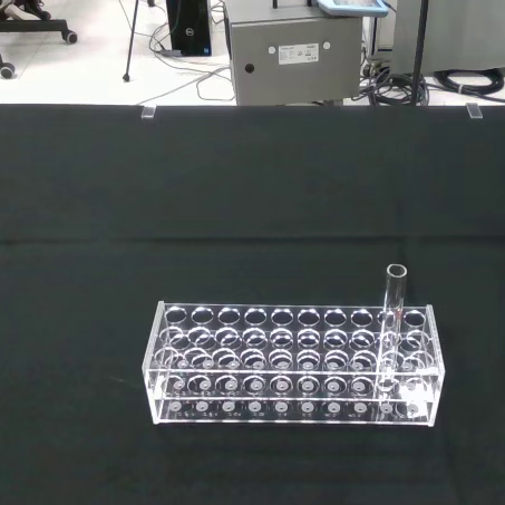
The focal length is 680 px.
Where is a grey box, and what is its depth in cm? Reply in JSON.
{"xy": [292, 51], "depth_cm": 210.5}
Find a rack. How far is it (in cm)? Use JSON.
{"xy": [292, 366], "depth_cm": 60.0}
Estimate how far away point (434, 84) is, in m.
2.551
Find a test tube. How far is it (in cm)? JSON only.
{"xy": [394, 307], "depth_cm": 56.1}
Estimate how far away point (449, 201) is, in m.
0.872
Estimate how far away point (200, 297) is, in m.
0.726
